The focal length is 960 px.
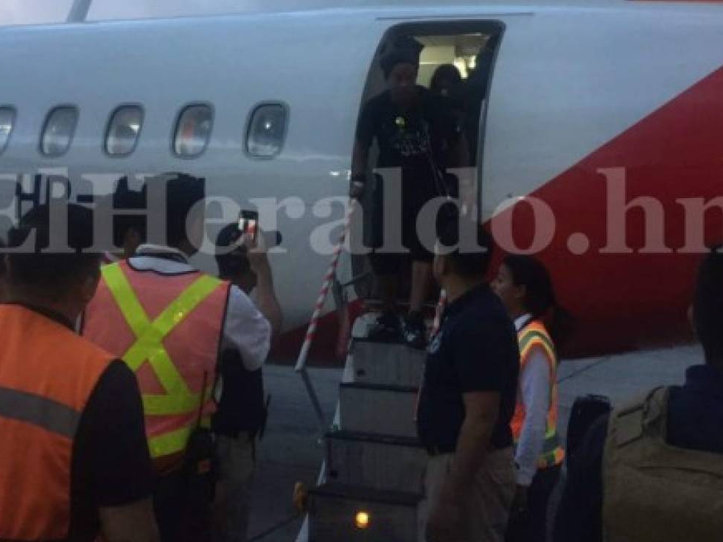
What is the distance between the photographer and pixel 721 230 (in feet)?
19.0

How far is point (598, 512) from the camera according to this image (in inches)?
79.2

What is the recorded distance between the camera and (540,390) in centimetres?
435

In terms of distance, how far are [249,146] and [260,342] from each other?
13.0 feet

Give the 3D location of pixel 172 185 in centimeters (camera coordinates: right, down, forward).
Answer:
(-75, -34, 382)

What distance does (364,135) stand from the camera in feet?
21.2

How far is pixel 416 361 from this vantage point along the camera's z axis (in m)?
5.54

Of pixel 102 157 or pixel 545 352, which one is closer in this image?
pixel 545 352

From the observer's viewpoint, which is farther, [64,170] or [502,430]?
[64,170]

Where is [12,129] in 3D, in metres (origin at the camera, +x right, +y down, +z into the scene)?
(-3.14, -1.27, 8.65)

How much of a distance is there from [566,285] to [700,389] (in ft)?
14.2

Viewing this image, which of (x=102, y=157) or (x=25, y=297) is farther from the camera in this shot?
(x=102, y=157)

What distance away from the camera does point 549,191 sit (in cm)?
619

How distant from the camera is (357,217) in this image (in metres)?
6.92

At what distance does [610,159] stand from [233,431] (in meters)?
3.26

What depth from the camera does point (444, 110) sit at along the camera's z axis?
6.35 m

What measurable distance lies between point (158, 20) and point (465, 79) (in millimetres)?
2788

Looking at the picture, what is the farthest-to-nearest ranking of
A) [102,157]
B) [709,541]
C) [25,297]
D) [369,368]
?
1. [102,157]
2. [369,368]
3. [25,297]
4. [709,541]

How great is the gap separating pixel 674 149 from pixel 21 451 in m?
4.78

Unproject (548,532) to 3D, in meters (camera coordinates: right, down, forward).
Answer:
(1.23, 1.72, 6.33)

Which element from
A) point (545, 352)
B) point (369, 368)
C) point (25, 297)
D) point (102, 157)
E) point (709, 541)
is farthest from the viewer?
point (102, 157)

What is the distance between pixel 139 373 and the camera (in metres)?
3.21

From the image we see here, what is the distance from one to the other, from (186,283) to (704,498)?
202cm
